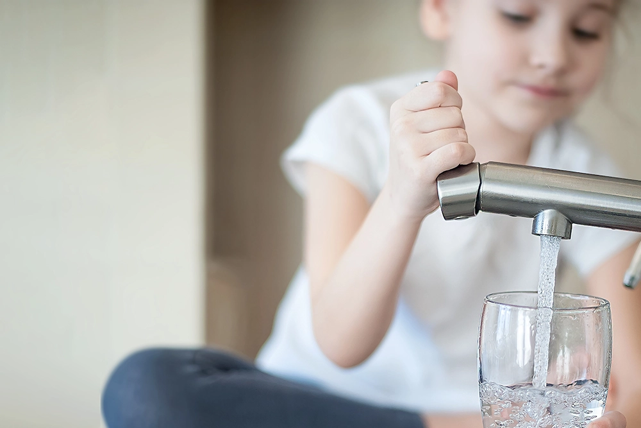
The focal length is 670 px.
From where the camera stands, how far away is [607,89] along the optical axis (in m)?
1.38

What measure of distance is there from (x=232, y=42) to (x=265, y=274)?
2.61ft

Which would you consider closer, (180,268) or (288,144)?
(180,268)

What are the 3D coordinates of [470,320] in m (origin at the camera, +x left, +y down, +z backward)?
(-0.24, 0.17, -1.08)

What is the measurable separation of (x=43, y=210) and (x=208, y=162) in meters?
0.46

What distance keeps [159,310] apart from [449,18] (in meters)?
1.11

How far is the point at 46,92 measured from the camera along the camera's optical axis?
1.79m

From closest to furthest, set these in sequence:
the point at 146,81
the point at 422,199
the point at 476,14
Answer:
the point at 422,199
the point at 476,14
the point at 146,81

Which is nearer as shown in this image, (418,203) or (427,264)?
(418,203)

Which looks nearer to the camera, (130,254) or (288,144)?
(130,254)

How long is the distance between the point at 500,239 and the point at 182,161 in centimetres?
94

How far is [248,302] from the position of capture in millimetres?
2277

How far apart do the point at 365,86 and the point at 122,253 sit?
0.93 meters

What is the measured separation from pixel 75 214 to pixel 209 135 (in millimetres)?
440

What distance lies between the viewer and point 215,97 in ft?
7.44

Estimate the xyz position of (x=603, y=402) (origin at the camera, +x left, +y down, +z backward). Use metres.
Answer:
(-0.21, 0.14, -0.50)

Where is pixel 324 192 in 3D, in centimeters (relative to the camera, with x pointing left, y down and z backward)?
(-1, -3, -103)

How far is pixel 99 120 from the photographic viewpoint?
69.6 inches

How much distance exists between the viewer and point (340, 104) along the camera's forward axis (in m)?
1.13

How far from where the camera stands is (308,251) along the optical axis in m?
0.98

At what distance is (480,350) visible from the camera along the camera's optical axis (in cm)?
50

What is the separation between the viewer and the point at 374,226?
669 mm

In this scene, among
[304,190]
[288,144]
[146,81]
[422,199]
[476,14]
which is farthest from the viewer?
[288,144]
